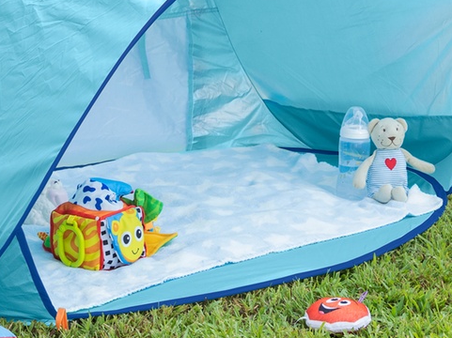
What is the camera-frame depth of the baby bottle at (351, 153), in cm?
301.2
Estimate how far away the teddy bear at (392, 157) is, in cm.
283.2
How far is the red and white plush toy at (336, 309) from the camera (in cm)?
207.4
